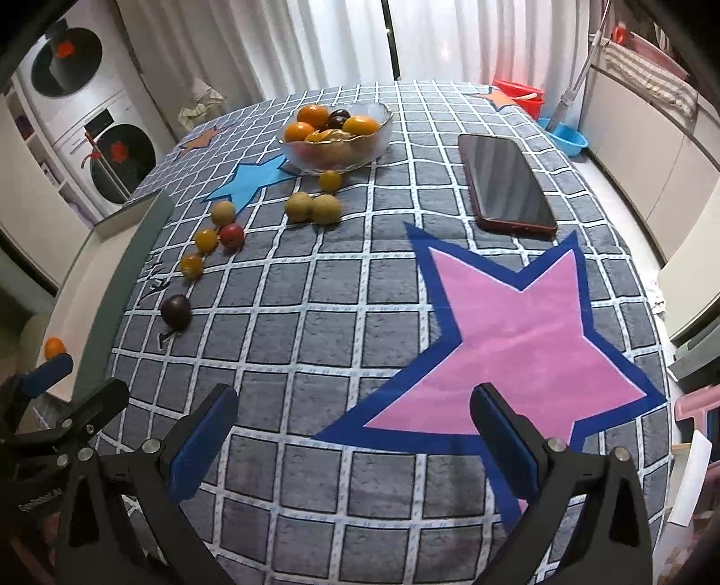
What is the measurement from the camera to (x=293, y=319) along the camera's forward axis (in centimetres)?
18.1

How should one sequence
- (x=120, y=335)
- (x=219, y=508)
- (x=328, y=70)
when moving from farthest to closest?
(x=328, y=70), (x=120, y=335), (x=219, y=508)

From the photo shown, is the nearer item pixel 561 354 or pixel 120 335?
pixel 561 354

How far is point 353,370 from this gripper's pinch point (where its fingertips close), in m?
0.03

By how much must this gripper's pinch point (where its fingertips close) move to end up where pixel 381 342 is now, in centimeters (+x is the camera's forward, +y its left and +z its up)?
(3.3, -1.6, 1.6)

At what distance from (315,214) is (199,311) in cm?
12.4

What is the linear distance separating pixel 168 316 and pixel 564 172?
41.3 centimetres

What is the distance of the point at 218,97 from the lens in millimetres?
1096

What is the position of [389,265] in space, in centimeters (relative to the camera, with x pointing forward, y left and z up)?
(19.0, -2.5, 2.9)

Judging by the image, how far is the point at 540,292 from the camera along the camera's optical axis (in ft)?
0.52

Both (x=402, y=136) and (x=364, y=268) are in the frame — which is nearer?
(x=364, y=268)

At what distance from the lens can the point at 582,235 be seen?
173mm

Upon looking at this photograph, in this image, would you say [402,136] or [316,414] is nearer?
[316,414]

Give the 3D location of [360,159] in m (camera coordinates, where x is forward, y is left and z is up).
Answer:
(0.238, -0.007, 0.141)

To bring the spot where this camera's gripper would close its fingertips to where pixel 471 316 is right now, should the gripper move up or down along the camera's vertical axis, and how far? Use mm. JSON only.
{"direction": "up", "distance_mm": 31}

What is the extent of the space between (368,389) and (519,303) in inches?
4.38

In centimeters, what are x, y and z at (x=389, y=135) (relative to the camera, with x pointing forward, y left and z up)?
(23.7, -3.6, 17.2)

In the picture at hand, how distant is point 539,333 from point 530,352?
1.5cm

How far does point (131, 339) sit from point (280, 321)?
0.16 meters

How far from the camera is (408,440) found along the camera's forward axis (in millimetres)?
131

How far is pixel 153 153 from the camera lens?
3.790 feet

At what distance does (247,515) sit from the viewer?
11.8cm

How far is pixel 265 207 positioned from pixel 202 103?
1479 millimetres

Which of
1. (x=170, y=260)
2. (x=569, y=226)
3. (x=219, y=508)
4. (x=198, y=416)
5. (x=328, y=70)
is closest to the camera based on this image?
(x=198, y=416)

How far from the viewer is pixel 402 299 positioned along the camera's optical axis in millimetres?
175

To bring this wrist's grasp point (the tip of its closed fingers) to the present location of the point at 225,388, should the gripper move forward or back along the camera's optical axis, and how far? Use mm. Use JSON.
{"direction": "back", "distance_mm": 29}

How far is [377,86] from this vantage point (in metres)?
0.43
